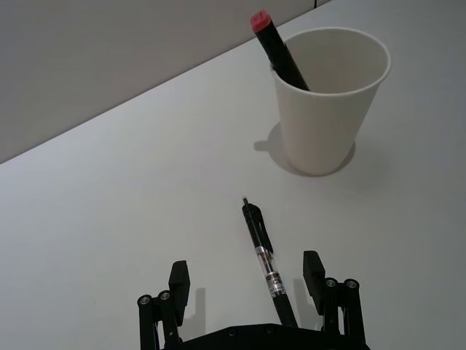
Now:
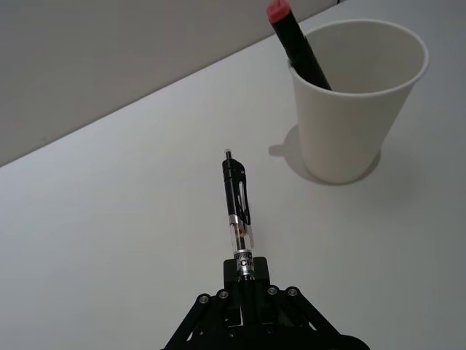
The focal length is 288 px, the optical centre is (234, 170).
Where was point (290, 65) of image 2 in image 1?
[272, 68]
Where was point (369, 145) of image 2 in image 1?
[344, 139]
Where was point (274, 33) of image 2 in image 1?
[257, 36]
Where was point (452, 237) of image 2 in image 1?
[417, 219]
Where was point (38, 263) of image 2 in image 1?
[39, 257]
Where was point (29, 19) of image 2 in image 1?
[23, 24]
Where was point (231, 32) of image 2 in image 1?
[216, 35]
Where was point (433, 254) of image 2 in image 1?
[401, 234]
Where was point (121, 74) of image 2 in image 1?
[112, 76]
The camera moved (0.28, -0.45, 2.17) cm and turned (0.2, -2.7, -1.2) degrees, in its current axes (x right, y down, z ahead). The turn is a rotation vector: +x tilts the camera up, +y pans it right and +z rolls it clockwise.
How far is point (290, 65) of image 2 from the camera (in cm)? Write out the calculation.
Same point in image 1: (272, 68)
Lens distortion: small
Corrected for the turn = (272, 68) rotated by (-0.2, 2.7, 1.2) degrees = (288, 69)
Disparity in y = 69 - 65 = 4 px, too small to triangulate
Estimated depth ~ 19.2 cm
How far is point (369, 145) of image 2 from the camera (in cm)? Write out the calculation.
Same point in image 1: (344, 139)
Lens distortion: small
Corrected for the turn = (344, 139) rotated by (-0.2, 2.7, 1.2) degrees = (360, 142)
Disparity in x = 360 - 369 = -9 px, too small to triangulate
Estimated depth ~ 21.1 cm
